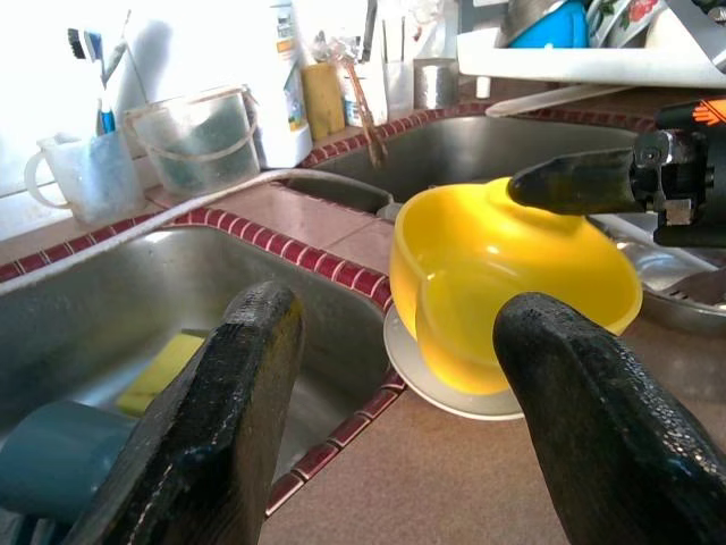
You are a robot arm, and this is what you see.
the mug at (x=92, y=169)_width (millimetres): 101
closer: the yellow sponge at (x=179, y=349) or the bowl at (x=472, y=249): bowl
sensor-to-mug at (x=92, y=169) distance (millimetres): 406
